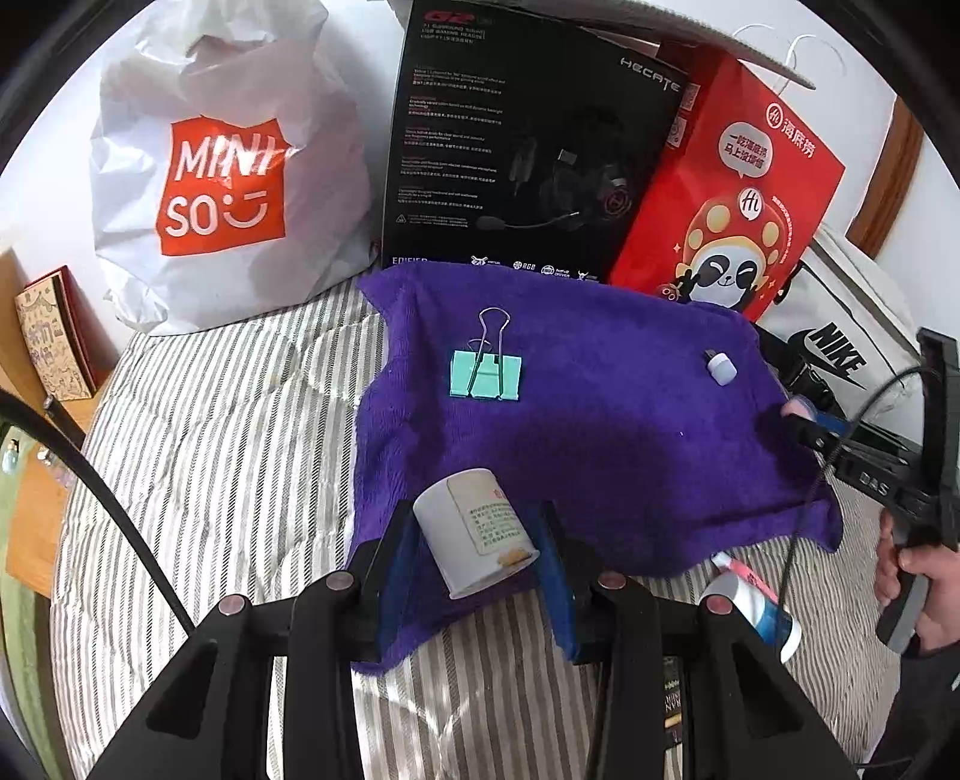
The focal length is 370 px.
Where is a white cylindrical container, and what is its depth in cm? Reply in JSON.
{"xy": [473, 540], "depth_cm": 9.6}
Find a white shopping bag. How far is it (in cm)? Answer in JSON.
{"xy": [228, 179], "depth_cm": 13.0}
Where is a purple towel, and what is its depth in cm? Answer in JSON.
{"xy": [600, 432], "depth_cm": 22.4}
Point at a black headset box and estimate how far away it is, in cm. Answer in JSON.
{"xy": [528, 143], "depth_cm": 20.8}
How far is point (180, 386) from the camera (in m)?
0.194
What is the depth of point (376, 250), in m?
0.281
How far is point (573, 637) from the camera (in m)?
0.065
